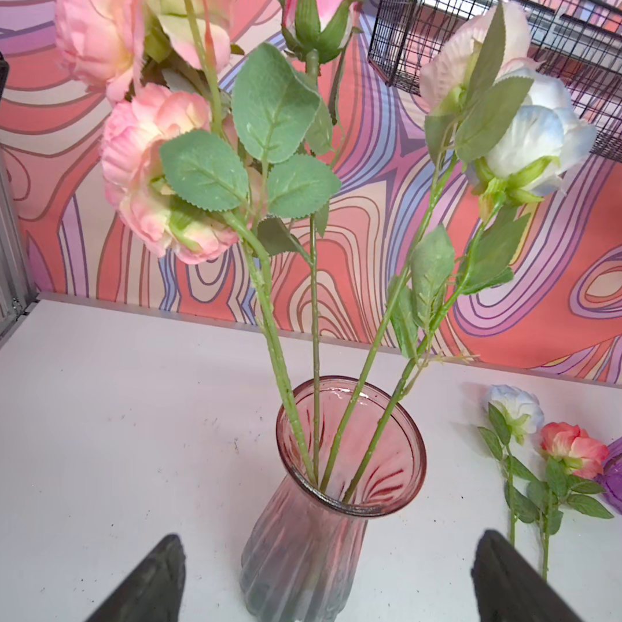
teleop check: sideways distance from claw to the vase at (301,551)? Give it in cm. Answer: Estimate: 1.5 centimetres left.
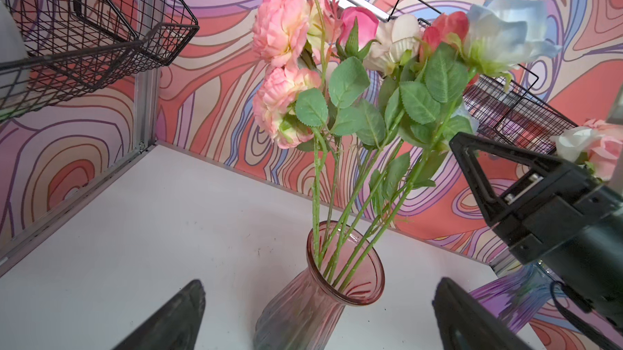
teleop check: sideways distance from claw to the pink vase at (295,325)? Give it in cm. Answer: Estimate: 2.5 centimetres left.
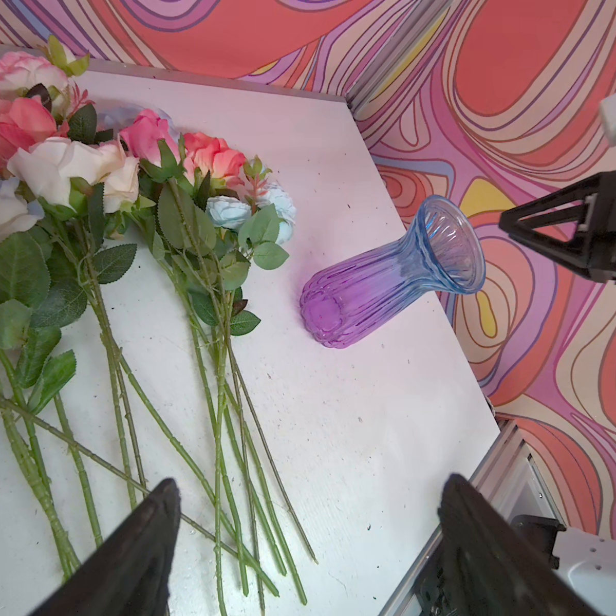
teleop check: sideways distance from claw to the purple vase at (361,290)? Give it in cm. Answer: Estimate: 6.7 centimetres right.
